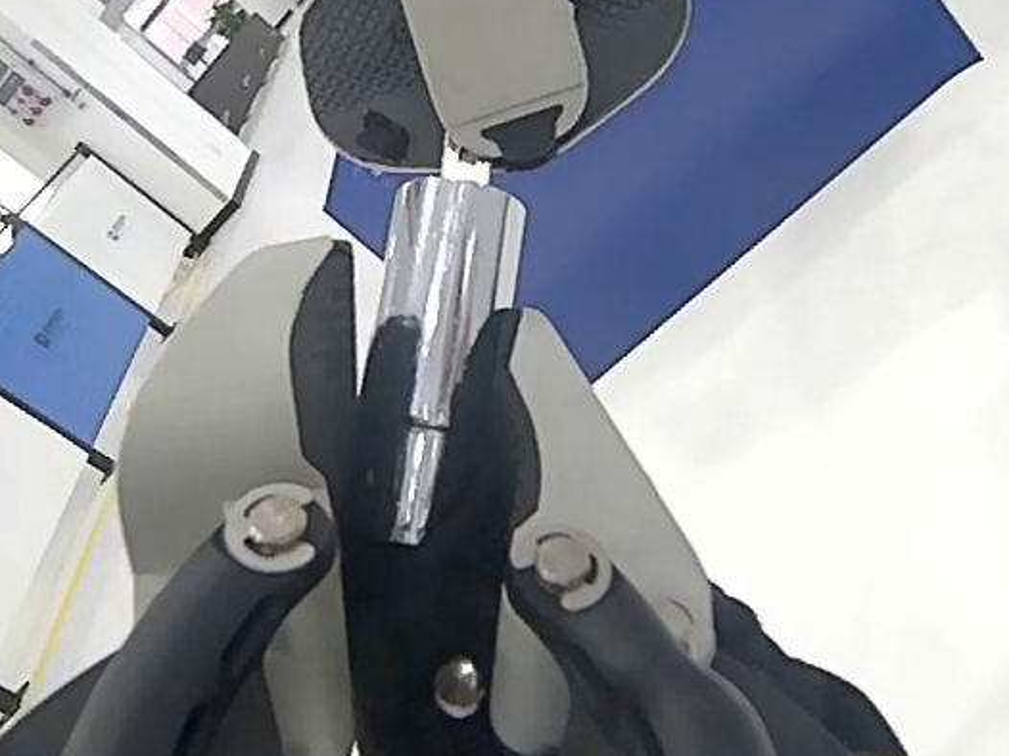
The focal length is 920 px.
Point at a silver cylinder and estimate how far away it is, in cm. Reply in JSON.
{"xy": [453, 233], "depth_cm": 12.4}
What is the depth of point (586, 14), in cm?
13.8
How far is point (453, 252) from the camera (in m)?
0.12
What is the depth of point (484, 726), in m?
0.11
